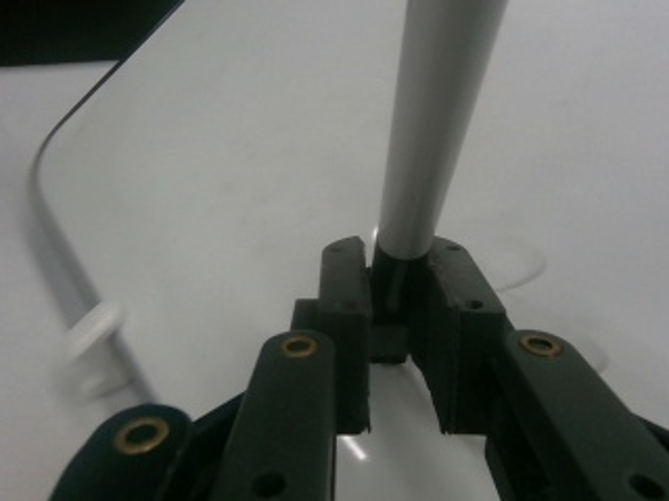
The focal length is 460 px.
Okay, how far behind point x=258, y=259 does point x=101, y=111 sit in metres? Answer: 0.07 m.
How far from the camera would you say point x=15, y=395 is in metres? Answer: 0.17 m.
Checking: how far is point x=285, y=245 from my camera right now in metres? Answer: 0.14 m.
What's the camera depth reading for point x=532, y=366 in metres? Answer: 0.06 m.
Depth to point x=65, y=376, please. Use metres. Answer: 0.18 m.
